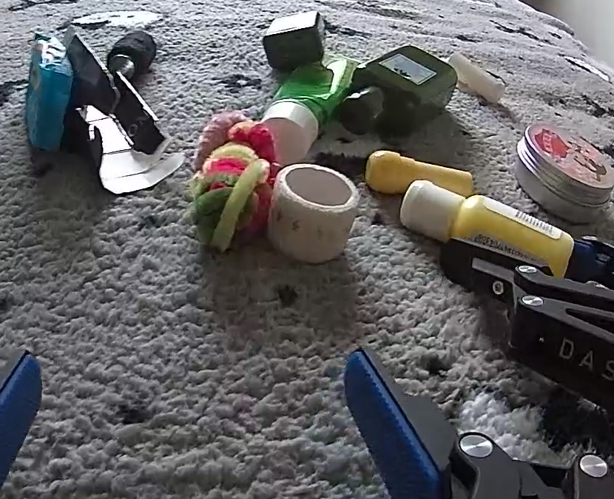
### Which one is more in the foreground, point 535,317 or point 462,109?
Point 535,317.

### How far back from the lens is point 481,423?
Roughly 13.8 centimeters.

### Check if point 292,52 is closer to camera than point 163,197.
No.

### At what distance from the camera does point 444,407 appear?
Roughly 14.0 centimeters.

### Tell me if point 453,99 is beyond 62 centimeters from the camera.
No.

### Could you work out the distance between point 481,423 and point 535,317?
Roughly 4.1 centimeters.

